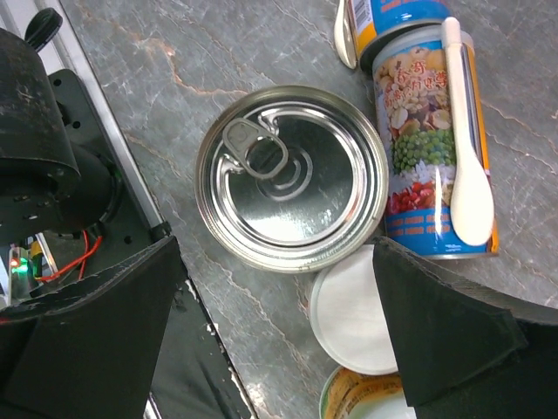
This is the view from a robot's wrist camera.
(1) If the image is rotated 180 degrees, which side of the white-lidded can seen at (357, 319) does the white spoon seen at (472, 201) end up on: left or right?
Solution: Left
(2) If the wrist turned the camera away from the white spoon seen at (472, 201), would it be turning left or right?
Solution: Left
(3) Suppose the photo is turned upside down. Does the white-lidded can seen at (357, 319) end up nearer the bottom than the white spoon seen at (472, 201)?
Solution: No
